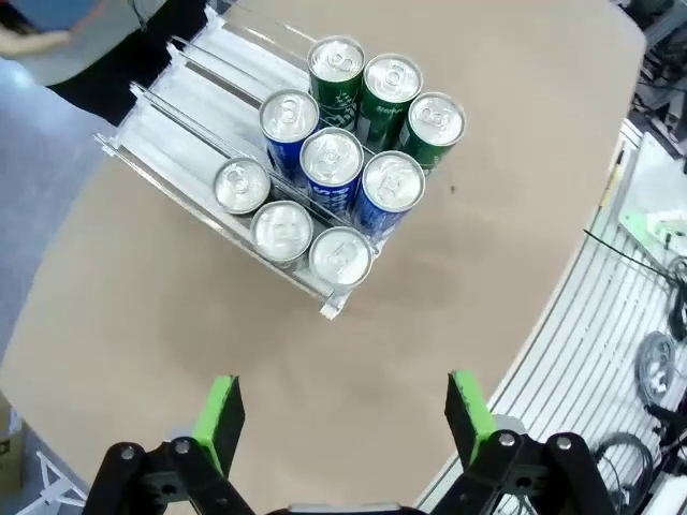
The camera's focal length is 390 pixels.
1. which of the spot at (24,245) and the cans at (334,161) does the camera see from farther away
The spot at (24,245)
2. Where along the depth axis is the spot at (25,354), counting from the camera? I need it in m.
0.414 m
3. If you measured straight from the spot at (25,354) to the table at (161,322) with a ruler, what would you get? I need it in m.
0.255 m
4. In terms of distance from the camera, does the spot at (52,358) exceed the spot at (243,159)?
Yes
